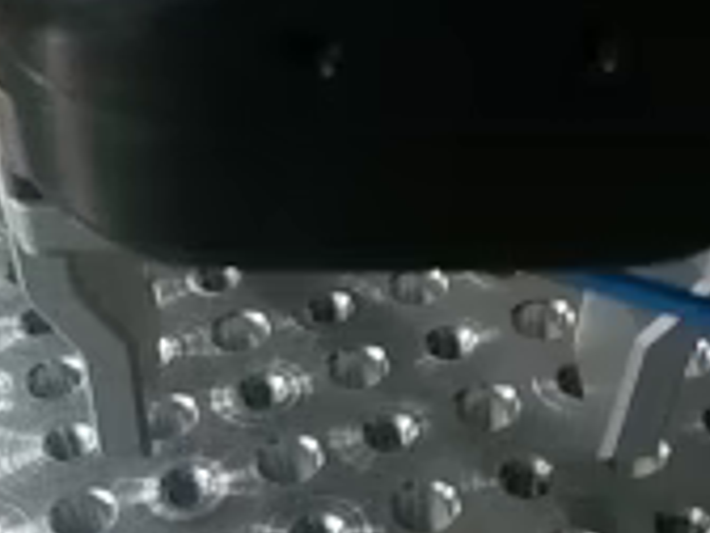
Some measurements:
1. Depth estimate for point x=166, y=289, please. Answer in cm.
That's 20.1 cm.
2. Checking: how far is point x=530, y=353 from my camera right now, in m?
Approximately 0.184 m.
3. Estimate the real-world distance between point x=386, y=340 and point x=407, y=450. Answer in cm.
I'd say 2.2 cm.
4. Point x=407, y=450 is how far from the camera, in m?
0.171 m or so.
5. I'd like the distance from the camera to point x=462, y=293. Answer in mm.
The depth is 195 mm.
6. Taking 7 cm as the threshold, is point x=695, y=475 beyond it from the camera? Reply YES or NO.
YES
